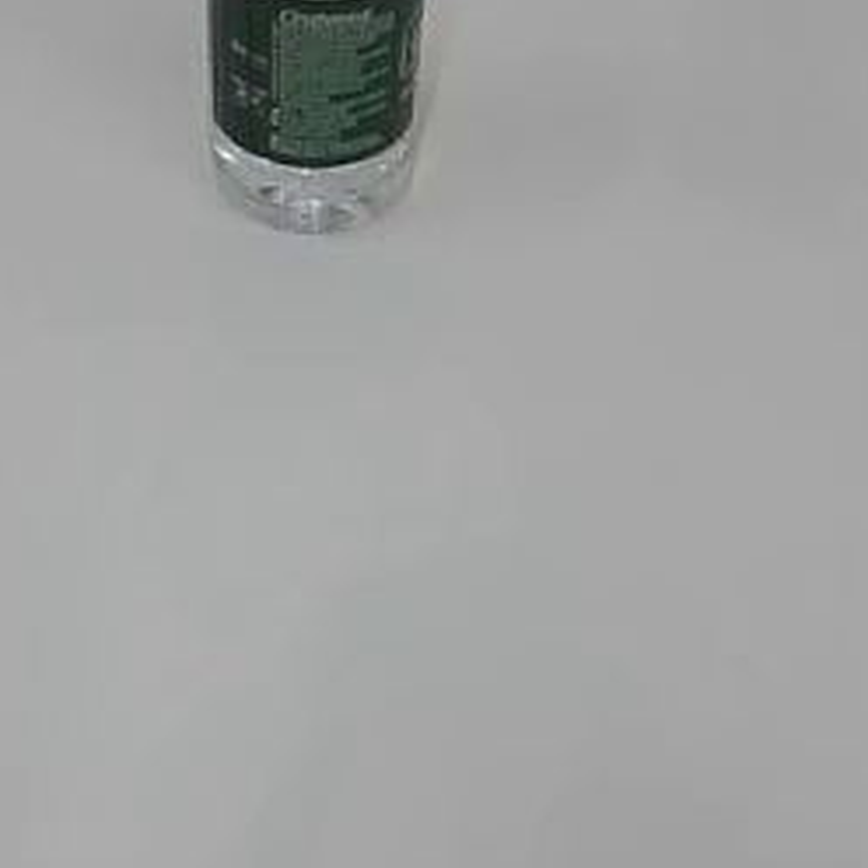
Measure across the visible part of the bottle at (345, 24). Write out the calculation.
Physical size: about 5.7 cm
Edges: (208, 24), (425, 24)
Apparent size = 425 - 208 = 217 px
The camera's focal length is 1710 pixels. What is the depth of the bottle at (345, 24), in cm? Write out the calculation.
Distance from the camera = focal length * physical size / apparent size = 1710 * 5.7 / 217 = 44.9 cm
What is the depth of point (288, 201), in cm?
48.7
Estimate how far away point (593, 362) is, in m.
0.472
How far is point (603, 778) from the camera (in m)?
0.394
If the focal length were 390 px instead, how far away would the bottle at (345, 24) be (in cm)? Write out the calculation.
Distance from the camera = focal length * physical size / apparent size = 390 * 5.7 / 217 = 10.2 cm
